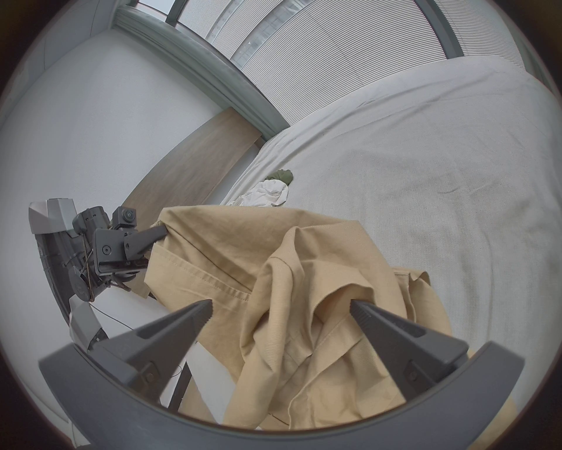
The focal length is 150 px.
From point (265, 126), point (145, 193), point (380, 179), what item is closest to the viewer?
point (380, 179)

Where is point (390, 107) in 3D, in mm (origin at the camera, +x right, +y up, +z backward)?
(322, 346, -313)

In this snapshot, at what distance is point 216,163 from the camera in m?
0.97

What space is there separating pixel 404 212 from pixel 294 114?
1264mm

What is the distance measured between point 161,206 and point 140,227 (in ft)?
0.54

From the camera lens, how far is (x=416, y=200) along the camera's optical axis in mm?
159

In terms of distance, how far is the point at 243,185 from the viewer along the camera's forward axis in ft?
2.49

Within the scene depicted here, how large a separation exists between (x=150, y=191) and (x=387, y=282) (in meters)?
1.05

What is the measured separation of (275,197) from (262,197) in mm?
37

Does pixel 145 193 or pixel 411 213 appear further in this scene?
pixel 145 193

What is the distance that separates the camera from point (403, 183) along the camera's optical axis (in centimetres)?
18.6

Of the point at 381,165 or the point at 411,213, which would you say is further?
the point at 381,165

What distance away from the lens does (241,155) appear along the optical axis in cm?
110.4

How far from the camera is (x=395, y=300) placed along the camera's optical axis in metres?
0.10

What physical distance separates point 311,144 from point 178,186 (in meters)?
0.79

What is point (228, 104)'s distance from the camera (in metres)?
1.05

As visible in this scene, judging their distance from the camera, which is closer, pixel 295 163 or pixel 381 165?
pixel 381 165

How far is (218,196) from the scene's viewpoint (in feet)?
3.29

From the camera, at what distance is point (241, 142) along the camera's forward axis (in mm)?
1110

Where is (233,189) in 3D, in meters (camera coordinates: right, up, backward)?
(-0.285, 0.216, -0.884)

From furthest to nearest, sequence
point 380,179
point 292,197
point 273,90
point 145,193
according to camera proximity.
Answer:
point 273,90
point 145,193
point 292,197
point 380,179

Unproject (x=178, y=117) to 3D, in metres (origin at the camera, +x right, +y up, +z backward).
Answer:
(-0.761, 0.812, -0.852)

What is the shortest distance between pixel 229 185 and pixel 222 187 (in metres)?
0.06
